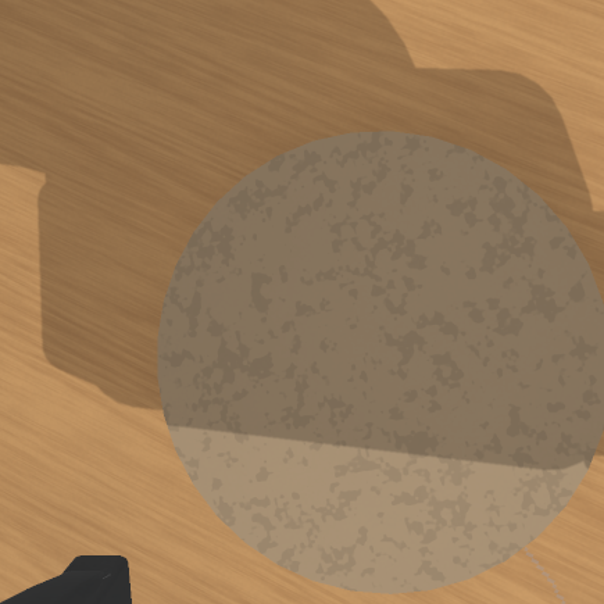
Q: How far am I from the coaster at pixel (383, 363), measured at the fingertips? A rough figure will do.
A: About 5 cm
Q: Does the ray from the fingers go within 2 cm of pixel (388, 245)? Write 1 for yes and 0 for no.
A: 0
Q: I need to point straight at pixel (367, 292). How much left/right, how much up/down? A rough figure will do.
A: 1 cm to the left, 4 cm up
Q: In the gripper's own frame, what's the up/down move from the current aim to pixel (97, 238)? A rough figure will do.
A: 5 cm up
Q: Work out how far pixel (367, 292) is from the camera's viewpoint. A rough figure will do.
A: About 13 cm
